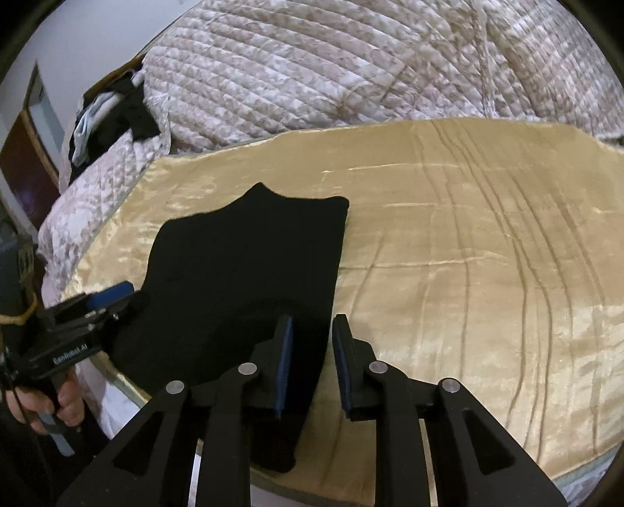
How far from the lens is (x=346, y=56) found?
312mm

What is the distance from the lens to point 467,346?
4.06 inches

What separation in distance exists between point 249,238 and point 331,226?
6.7 centimetres

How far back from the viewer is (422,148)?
0.25m

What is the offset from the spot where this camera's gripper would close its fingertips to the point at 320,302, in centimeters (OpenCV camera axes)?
(0.5, -1.2, 1.2)

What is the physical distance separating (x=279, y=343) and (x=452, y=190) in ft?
0.66

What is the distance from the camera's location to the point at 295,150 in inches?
13.81

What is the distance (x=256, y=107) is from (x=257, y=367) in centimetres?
50.9

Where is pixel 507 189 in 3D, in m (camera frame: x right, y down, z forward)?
(0.193, -0.071, 0.168)

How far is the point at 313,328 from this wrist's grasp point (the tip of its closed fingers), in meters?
0.004

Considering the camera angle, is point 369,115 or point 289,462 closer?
point 289,462

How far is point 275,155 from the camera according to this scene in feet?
1.19

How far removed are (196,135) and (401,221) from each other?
0.55 m

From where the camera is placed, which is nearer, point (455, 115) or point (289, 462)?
point (289, 462)

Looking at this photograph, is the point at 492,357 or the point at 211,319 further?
the point at 211,319

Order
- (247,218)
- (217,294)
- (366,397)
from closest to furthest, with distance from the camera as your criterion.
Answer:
(366,397), (217,294), (247,218)

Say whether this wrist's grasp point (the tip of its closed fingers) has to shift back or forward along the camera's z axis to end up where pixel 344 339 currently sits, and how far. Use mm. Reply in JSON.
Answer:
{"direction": "back", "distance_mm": 35}

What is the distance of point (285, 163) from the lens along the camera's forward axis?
0.33 m

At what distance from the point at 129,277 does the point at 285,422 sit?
0.979 ft

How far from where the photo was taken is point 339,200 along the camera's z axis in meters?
0.20

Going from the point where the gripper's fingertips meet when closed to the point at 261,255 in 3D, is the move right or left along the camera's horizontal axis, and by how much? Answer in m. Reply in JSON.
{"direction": "left", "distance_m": 0.037}

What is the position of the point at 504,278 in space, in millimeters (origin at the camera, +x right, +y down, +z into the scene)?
(127, 11, 120)

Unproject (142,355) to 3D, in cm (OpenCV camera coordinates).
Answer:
(-13.3, 7.5, 14.5)

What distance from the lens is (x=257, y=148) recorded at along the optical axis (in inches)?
16.60

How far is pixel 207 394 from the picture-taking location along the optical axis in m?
0.07

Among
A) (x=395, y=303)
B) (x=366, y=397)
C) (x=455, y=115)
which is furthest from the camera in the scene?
(x=455, y=115)
